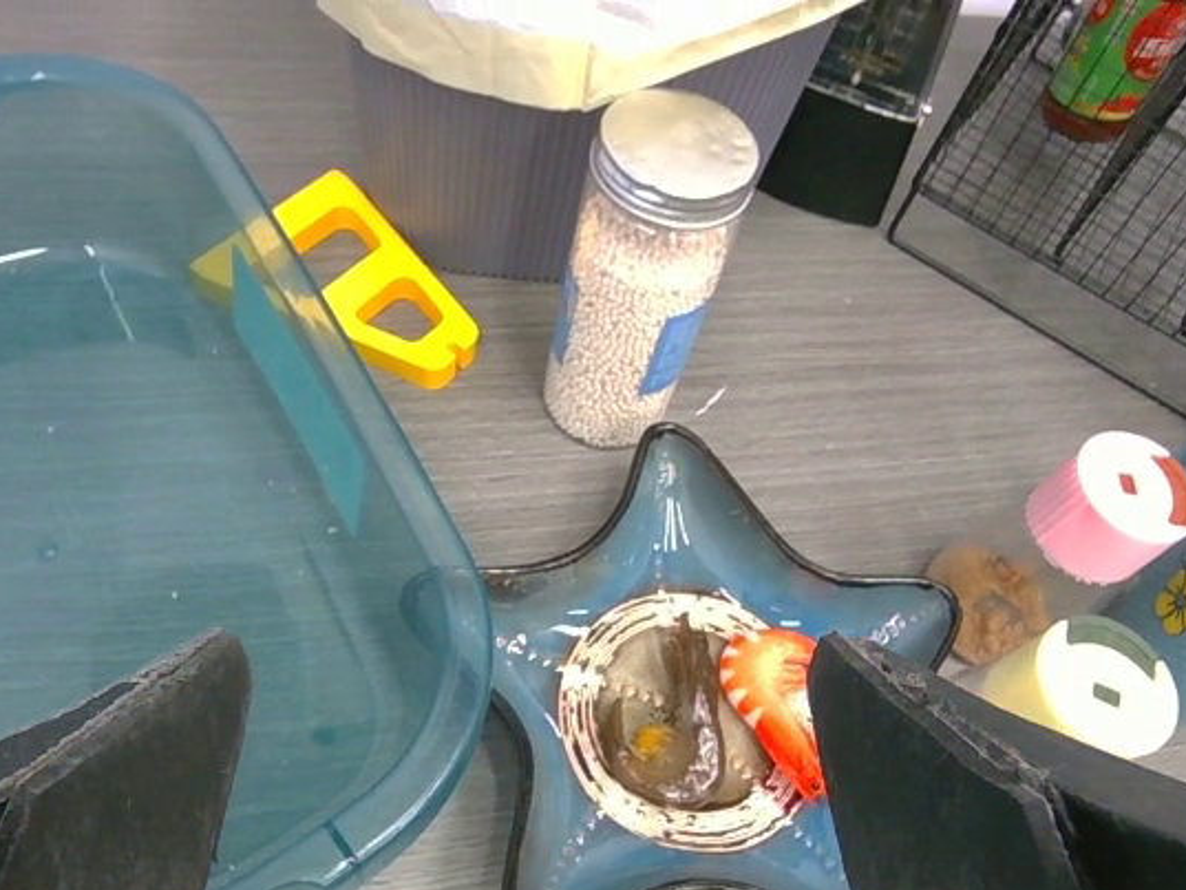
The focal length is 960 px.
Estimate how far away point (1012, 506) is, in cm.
38.1
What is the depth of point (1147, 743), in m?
0.29
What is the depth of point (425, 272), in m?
0.46
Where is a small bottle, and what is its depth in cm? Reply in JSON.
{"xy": [674, 153], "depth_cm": 32.4}
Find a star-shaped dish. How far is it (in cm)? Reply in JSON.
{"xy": [687, 557], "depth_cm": 39.8}
